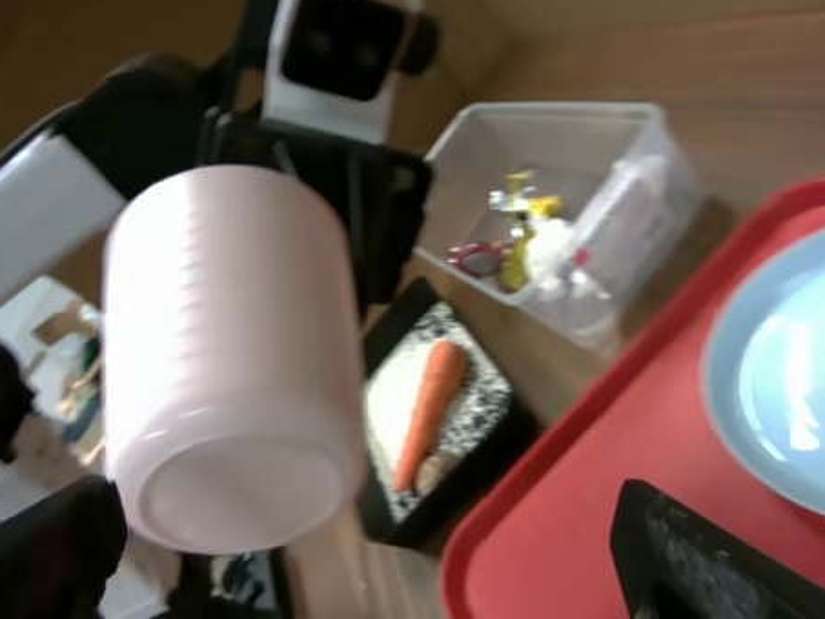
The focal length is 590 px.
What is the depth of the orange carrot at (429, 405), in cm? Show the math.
Actual span ≈ 14.6 cm
Edges: (397, 488), (454, 344)
Span in pixels = √((454 − 397)² + (488 − 344)²) = 155 px
Depth = focal length × actual span / span in pixels = 590 × 14.6 / 155 = 55.6 cm
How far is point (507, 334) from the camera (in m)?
0.574
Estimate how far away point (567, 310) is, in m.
0.457
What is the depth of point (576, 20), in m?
0.786
